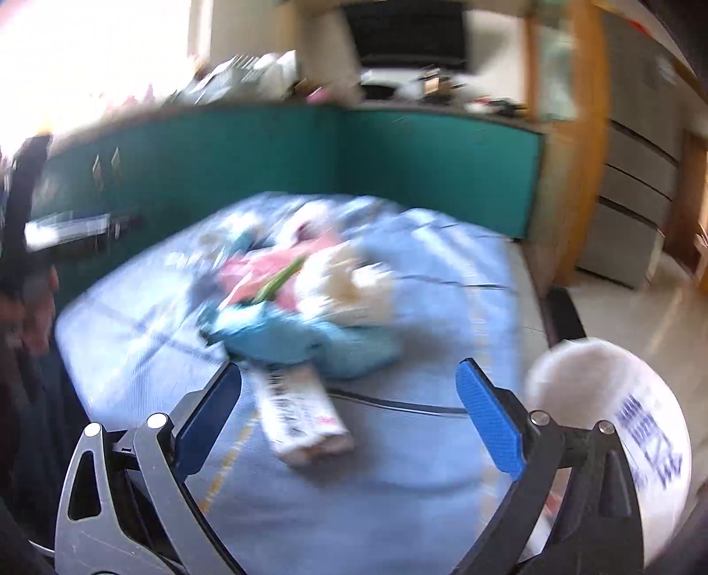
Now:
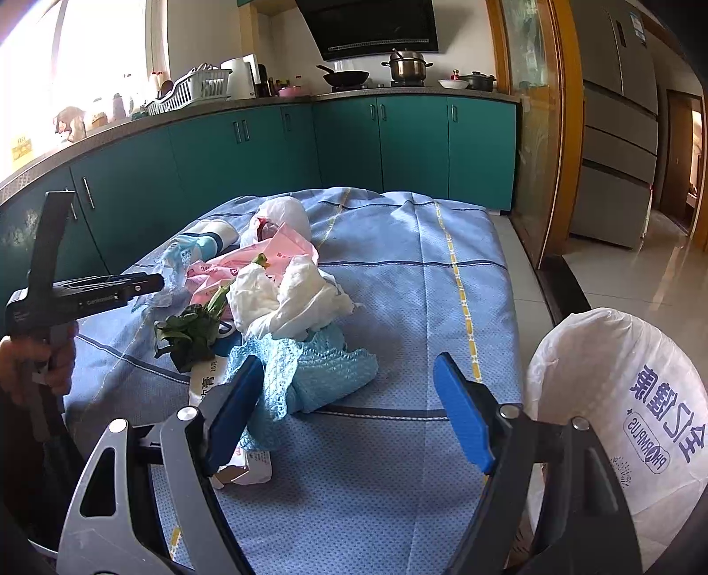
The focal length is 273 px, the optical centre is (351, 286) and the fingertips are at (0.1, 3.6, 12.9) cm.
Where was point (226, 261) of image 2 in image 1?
[268, 256]
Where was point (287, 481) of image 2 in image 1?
[314, 457]
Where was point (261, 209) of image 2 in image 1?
[301, 212]
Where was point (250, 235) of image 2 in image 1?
[288, 235]
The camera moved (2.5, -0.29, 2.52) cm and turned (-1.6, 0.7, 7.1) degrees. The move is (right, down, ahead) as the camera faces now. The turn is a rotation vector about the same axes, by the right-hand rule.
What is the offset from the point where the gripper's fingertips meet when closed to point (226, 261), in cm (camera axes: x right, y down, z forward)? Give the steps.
Same point in image 1: (268, 256)
Lens distortion: too large to triangulate
Depth by eye ≈ 23.9 cm
Right of the camera ≈ -11.8 cm
Down from the camera ≈ -2.4 cm
Offset = (right, down, depth) - fingertips = (-11.8, -2.4, 23.9) - (0.1, 3.6, 12.9) = (-11.9, -6.0, 11.0) cm
Between the fingers? no
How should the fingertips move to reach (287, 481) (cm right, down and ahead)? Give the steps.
Same point in image 1: (314, 457)
Lens distortion: too large to triangulate
Depth by eye ≈ 11.5 cm
Right of the camera ≈ -3.4 cm
Down from the camera ≈ 10.3 cm
Offset = (right, down, depth) - fingertips = (-3.4, 10.3, 11.5) - (0.1, 3.6, 12.9) = (-3.5, 6.7, -1.4) cm
Between the fingers? no
